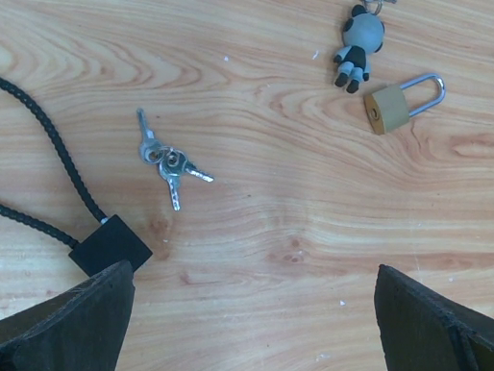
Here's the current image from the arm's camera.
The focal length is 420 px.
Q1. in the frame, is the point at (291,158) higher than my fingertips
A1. yes

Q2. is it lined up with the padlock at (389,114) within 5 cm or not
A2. no

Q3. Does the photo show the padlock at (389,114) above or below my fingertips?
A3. above

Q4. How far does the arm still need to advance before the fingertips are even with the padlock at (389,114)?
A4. 16.4 cm

